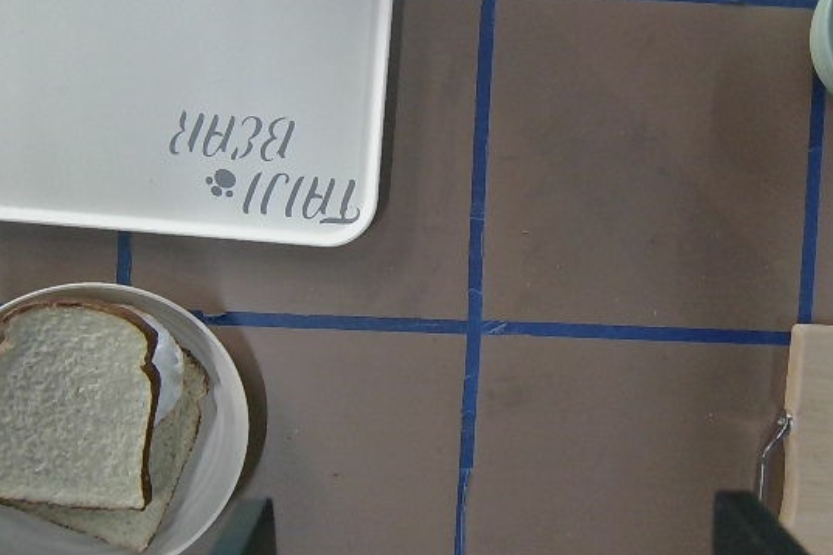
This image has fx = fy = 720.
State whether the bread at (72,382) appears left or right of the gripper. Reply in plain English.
The answer is left.

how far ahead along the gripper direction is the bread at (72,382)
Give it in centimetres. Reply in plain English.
29.8 cm forward.

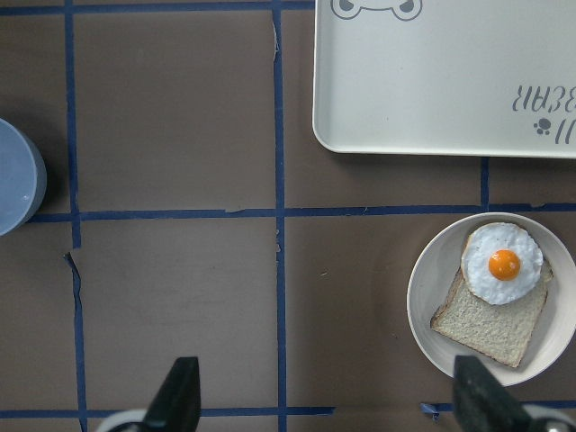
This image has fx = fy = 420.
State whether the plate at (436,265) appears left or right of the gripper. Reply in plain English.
The answer is right.

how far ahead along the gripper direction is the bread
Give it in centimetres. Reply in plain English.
30.8 cm forward.

